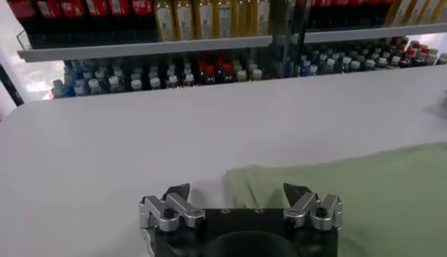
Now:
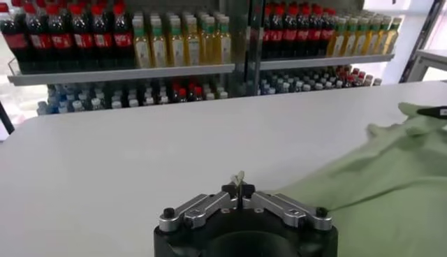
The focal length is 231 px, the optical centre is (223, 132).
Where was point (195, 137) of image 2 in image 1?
[243, 137]
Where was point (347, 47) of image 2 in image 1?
[413, 13]
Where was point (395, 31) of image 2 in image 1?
out of view
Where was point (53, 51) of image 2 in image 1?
[64, 20]
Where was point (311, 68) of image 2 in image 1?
[360, 40]
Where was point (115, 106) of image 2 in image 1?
[135, 85]
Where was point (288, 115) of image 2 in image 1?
[368, 105]
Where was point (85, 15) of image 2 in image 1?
out of view
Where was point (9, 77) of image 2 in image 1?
[19, 52]
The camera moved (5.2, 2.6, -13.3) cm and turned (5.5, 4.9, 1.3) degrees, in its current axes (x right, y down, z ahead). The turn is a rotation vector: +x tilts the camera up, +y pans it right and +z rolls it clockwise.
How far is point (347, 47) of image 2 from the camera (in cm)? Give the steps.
In image 1: (413, 13)
Lens distortion: small
Without the rotation = (413, 13) rotated by (-5.5, -4.9, -1.3) degrees = (373, 42)
Parallax in x = 373 - 347 = 26 px
Pixels from centre = 373 - 223 = 150 px
Depth = (focal length · move right - pixels from centre · move ahead) / parallax = (231 · 5.2 - 150 · (-13.3)) / 26 = (1201.2 - (-1995)) / 26 = 3196.2 / 26 = 122.9 cm
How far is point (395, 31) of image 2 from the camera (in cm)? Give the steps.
In image 1: out of view, so can't triangulate
Depth by eye ≈ 125.1 cm
